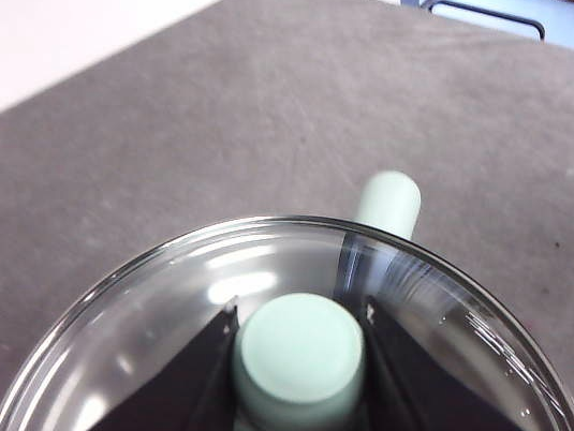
Operator: In three-dimensional space, how far apart are the point at (x=261, y=409) and the point at (x=312, y=184)? Report lengths in centimetres. Leave out the unit.
Robot: 35.0
Operator: checking depth order, the point at (x=77, y=326) or the point at (x=261, y=409) nearer the camera?
Robot: point at (x=261, y=409)
Operator: Of the point at (x=312, y=184) and the point at (x=413, y=287), which has the smaller depth?
Robot: point at (x=413, y=287)
Operator: At what distance from the camera does the point at (x=487, y=276) appear? Report lengths in centimetres. Leave out the unit.
Robot: 37.0
Operator: the depth at the point at (x=553, y=143)? Report lengths in centimetres. Leave out the unit.
Robot: 49.0
Operator: How far do you reckon the point at (x=553, y=143) is from the point at (x=77, y=326)? Report lengths in centimetres. Leave out the unit.
Robot: 48.4
